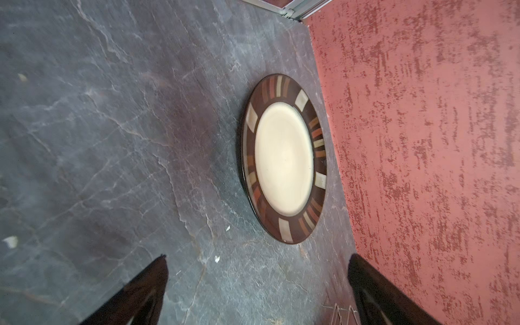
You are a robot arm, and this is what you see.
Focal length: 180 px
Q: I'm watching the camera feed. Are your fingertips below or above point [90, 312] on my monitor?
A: above
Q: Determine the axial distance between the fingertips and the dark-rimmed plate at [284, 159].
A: 18.3 cm
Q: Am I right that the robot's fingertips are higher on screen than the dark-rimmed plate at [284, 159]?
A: no
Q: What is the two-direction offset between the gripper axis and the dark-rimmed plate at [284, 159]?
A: 4.2 cm to the right and 3.1 cm down
